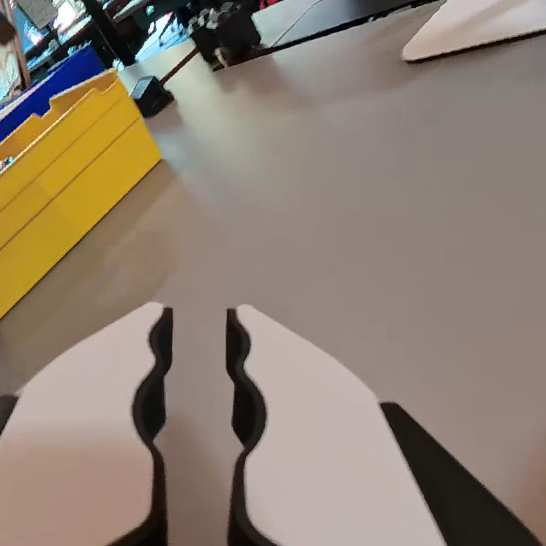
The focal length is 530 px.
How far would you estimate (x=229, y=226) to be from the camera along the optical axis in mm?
401

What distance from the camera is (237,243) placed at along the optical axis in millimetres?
374

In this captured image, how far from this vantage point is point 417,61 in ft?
1.461

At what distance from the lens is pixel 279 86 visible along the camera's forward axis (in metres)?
0.581

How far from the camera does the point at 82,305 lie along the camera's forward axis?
0.430m

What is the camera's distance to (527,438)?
17.7 centimetres

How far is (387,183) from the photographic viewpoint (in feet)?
1.102
